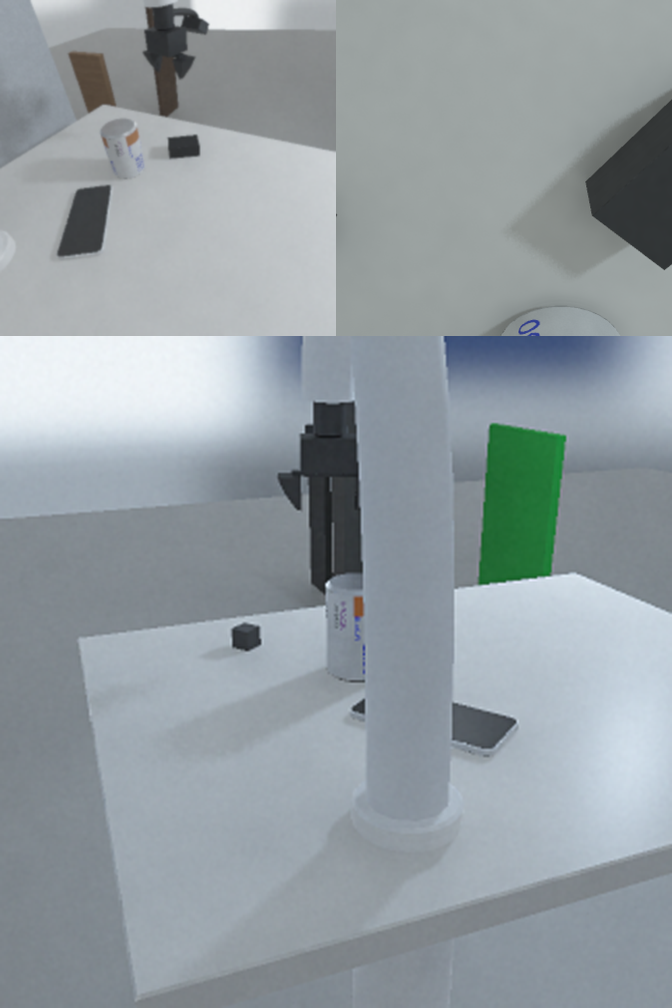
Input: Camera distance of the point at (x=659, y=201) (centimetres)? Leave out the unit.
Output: 22.6
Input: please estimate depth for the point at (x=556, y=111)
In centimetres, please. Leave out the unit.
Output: 24.2
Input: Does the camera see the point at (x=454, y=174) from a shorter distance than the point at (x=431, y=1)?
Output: No.
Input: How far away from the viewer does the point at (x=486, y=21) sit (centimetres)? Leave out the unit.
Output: 22.4
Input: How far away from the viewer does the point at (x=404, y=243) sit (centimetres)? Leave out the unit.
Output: 28.0
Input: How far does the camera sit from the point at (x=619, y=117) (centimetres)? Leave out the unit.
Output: 24.2
